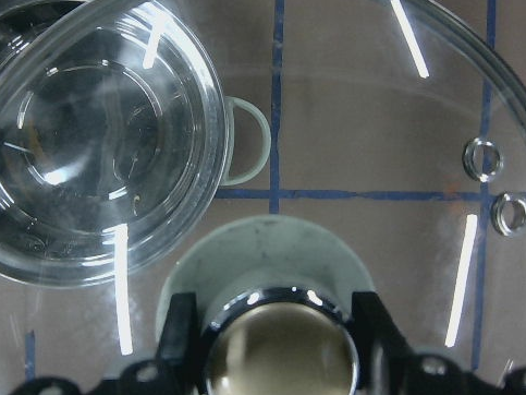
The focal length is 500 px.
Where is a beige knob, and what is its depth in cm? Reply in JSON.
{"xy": [283, 350], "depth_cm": 13.1}
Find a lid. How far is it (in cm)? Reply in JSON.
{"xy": [414, 153], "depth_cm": 54.7}
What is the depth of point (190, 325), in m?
0.137
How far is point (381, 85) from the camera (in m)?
0.534
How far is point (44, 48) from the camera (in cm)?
18.5
